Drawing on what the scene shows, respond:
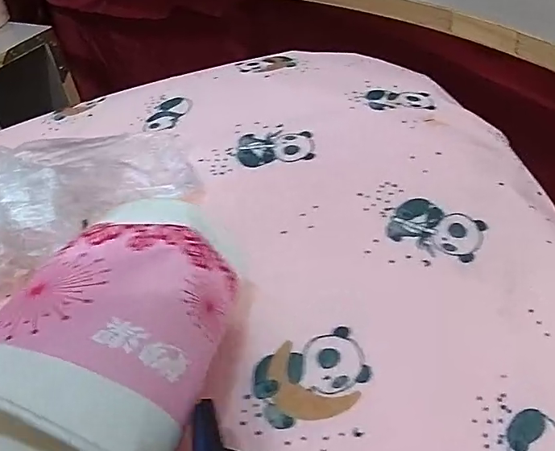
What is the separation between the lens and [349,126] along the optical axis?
22.5 centimetres

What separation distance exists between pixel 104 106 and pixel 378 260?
191 millimetres

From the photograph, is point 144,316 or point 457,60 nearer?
point 144,316

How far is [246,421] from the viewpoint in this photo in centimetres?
13.3

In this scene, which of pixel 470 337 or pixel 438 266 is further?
pixel 438 266

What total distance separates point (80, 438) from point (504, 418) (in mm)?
112

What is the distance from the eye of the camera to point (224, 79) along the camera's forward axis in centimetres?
28.0

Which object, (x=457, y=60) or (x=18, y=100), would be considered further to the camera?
(x=18, y=100)

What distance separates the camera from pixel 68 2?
57.5 cm

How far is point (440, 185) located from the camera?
19.1 cm

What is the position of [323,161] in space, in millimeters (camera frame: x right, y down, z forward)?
(20, -27, 211)

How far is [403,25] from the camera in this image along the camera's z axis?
30.7 centimetres

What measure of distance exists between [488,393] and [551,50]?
0.208 metres

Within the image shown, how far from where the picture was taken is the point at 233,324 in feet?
0.520

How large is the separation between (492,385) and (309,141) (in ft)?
0.432

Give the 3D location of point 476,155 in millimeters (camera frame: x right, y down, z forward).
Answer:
(87, -32, 204)

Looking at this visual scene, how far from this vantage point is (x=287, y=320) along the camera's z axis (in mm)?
157

